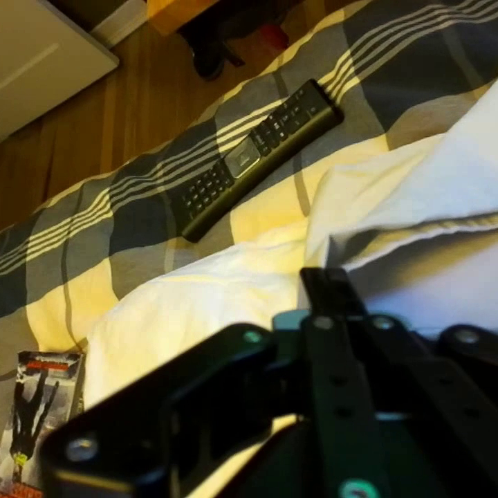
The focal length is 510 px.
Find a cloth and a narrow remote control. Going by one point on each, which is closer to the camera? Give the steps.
Cloth: at (404, 56), depth ~ 40.6 cm
Narrow remote control: at (305, 116), depth ~ 45.0 cm
Compare the depths: 40.6 < 45.0
Answer: cloth
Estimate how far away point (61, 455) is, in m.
0.084
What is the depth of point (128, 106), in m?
1.966
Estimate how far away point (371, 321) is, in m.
0.129
